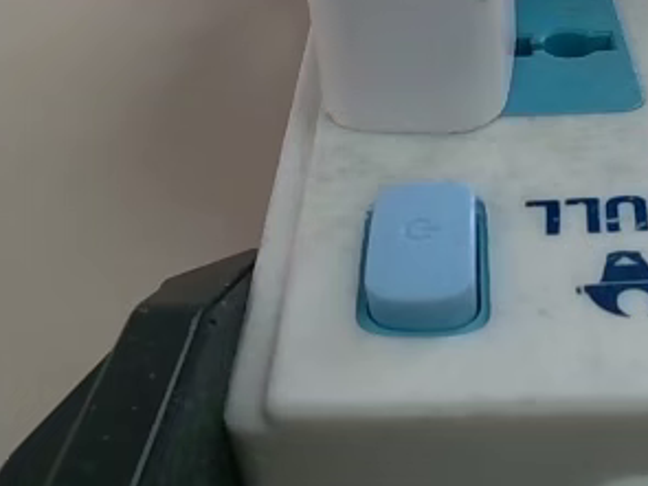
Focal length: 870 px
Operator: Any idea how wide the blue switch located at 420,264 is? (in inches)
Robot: 0.5
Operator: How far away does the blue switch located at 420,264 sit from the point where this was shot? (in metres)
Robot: 0.088
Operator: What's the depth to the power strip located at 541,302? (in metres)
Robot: 0.088
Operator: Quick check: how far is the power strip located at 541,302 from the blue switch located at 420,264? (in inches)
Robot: 0.5
